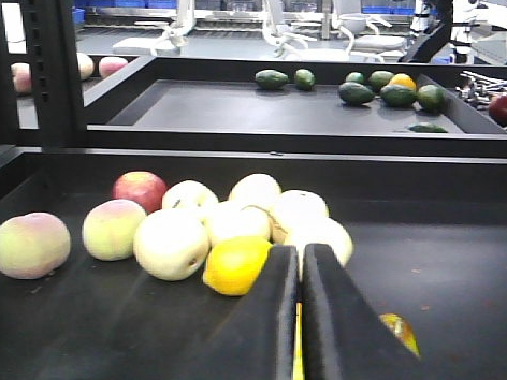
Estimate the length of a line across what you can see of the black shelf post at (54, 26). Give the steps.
True size ~ 7.9 cm
Endpoints: (25, 30), (73, 24)
Apparent size = sqrt((73 - 25)**2 + (30 - 24)**2) = 48 px
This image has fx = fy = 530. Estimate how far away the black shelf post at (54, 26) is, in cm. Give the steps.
Distance = focal length * true size / apparent size = 530 * 7.9 / 48 = 87.2 cm
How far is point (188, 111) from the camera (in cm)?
130.1
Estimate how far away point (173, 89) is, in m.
1.496
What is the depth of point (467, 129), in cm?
120.0
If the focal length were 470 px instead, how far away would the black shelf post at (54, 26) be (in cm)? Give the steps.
Distance = focal length * true size / apparent size = 470 * 7.9 / 48 = 77.4 cm
